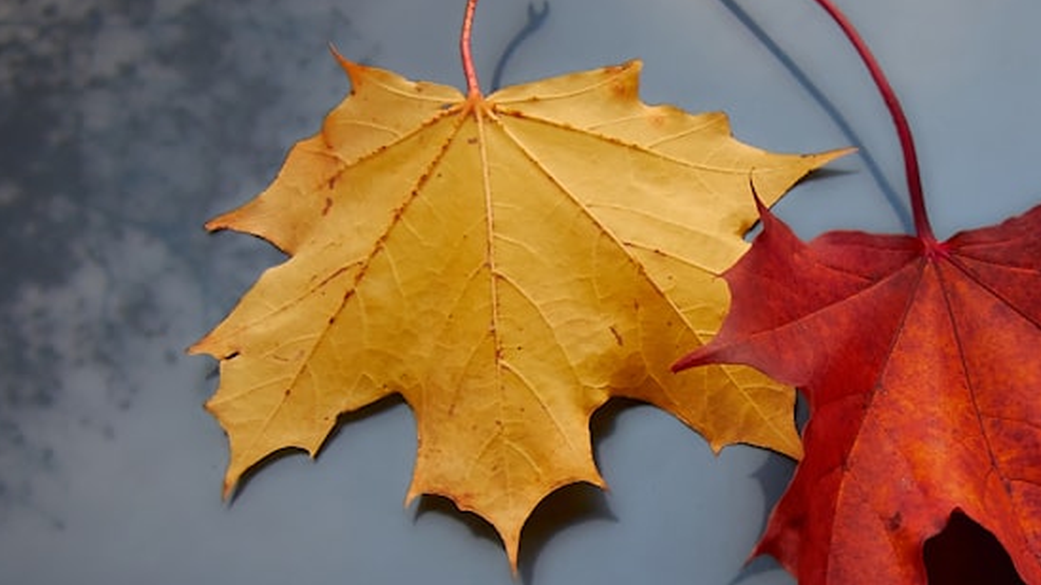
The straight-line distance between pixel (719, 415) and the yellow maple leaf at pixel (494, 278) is 1.6 inches.
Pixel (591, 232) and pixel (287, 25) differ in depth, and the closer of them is pixel (591, 232).
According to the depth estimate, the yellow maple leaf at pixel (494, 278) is 11.8 inches from the camera.
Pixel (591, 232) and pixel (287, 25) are 3.3 inches apart.
